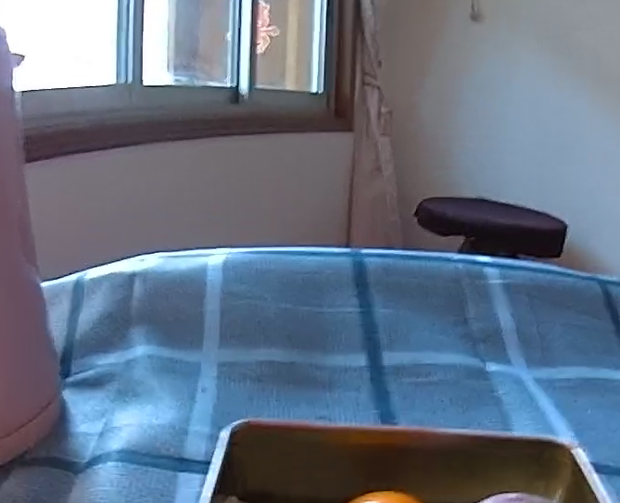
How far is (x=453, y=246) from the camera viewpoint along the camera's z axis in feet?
7.895

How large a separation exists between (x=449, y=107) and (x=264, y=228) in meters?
1.139

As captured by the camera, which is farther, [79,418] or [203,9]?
[203,9]

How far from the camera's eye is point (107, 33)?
1329 mm

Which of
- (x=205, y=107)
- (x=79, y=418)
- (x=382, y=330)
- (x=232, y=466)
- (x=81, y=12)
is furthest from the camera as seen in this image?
(x=205, y=107)

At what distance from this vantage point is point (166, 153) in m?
1.449

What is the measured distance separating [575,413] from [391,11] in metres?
2.569

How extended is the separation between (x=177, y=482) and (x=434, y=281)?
0.801ft

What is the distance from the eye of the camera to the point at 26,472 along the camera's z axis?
241 mm

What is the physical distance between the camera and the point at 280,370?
0.341 metres

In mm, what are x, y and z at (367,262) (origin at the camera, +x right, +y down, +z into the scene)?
(42, 8, 422)

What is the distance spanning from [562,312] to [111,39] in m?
1.319

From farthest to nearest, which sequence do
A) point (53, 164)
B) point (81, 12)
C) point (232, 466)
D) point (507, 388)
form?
point (81, 12) > point (53, 164) > point (507, 388) > point (232, 466)

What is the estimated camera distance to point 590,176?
2284 millimetres

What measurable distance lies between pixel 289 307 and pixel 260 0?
6.074ft

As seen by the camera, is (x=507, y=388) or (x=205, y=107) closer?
(x=507, y=388)

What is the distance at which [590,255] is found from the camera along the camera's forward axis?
7.681ft

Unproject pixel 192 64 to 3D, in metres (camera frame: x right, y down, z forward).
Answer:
(-0.351, -0.593, 1.668)

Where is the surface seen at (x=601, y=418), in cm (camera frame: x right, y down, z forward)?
(18.6, 9.6, 31.4)

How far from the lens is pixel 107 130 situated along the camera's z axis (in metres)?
1.252

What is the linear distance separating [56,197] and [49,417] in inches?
38.02

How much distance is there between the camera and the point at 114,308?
378mm

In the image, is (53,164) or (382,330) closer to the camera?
(382,330)
